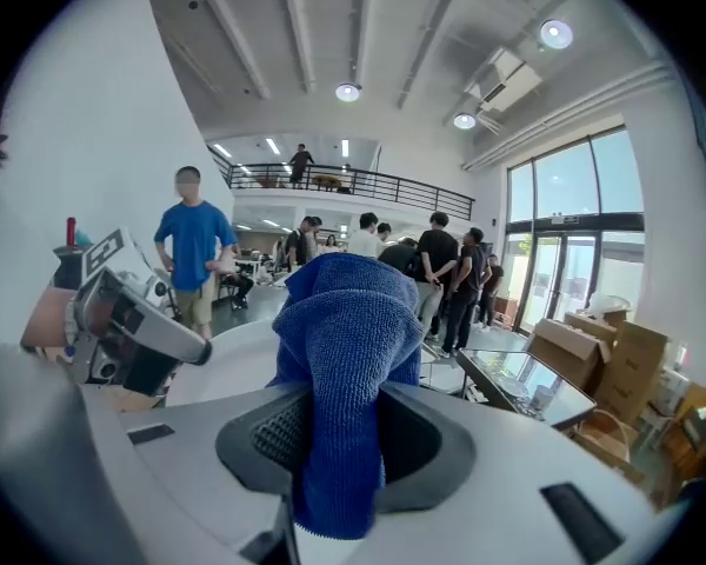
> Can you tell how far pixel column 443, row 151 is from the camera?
4651 mm.
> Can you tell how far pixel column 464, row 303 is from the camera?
2045 mm.
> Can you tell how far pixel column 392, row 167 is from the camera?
4831 mm.
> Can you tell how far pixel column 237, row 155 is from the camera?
5828 mm.
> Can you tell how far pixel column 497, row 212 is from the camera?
4017 mm.
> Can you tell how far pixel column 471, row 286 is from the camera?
1983 mm.
